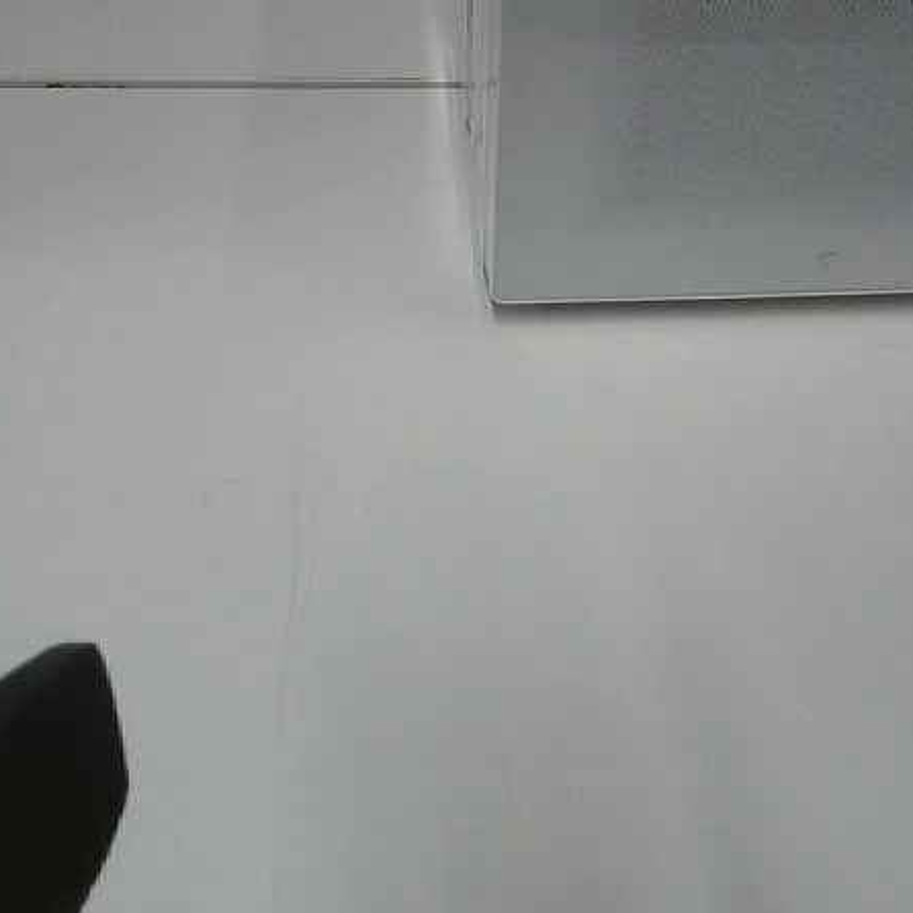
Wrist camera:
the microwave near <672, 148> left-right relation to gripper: right
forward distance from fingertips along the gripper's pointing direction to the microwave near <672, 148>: 37 cm
